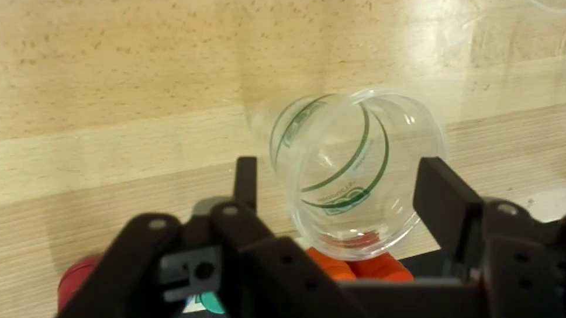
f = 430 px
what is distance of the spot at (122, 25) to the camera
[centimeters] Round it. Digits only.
27
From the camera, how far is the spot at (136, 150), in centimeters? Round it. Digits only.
29
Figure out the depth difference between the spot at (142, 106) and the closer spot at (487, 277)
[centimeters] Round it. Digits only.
20
